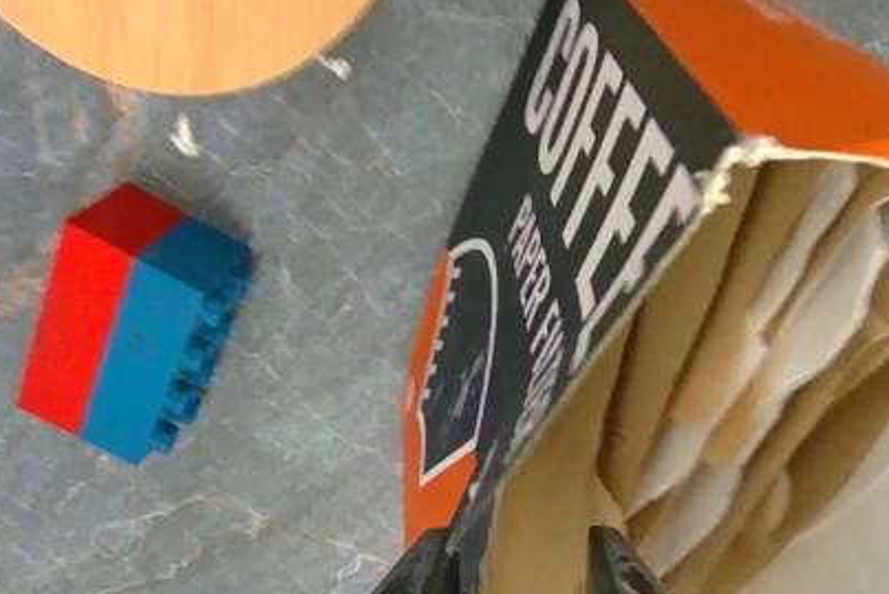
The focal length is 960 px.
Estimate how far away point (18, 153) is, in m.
0.260
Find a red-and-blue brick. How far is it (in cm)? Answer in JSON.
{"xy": [148, 279], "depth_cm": 24.0}
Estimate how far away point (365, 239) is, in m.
0.260
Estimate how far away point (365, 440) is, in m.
0.295
